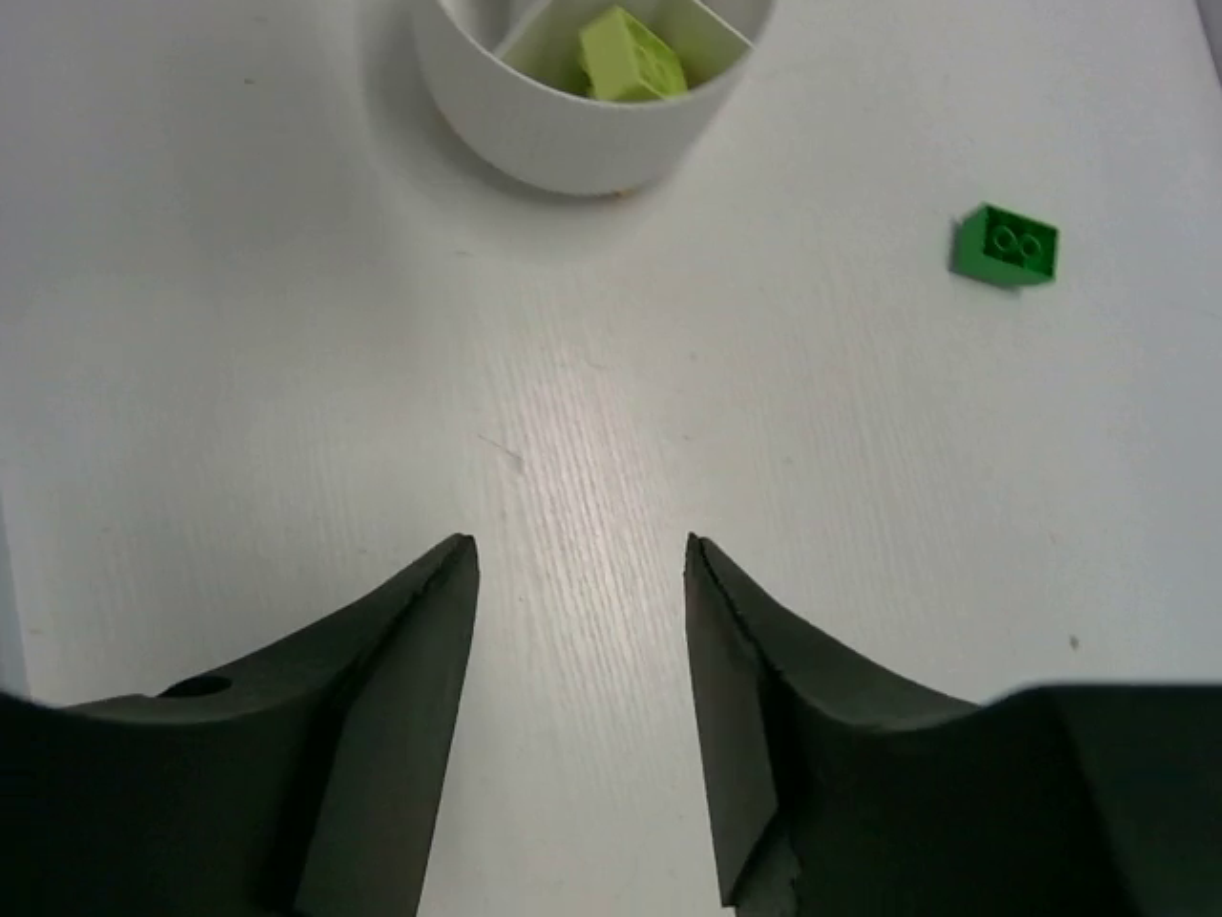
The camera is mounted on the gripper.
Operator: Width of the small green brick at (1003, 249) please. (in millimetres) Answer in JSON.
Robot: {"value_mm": 38}
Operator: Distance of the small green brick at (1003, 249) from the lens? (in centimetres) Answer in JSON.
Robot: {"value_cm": 39.5}
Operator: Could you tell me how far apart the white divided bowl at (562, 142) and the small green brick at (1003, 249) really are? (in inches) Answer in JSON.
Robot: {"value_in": 9.7}
